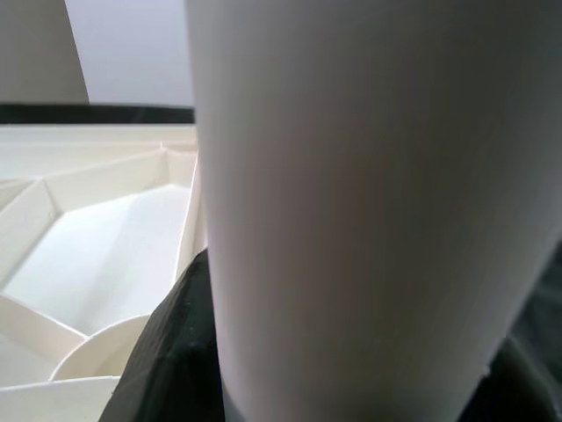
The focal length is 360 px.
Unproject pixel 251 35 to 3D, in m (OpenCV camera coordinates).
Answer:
(-0.004, -0.021, 0.043)

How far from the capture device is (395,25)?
0.127ft

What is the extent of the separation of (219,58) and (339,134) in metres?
0.020

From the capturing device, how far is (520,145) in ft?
0.145

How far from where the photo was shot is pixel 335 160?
0.045 metres

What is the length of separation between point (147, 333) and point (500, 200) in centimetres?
6.1

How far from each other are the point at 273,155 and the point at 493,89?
27mm

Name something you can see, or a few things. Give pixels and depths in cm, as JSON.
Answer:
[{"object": "leg", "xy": [351, 219], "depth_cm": 4.8}]

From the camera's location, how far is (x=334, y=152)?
0.045 meters

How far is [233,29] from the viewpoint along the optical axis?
0.045 m

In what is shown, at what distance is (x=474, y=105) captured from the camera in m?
0.042

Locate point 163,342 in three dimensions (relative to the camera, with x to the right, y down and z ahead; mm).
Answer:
(-20, 23, 60)

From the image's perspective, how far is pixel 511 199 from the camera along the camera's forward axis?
0.048 meters

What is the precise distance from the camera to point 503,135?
4.4cm
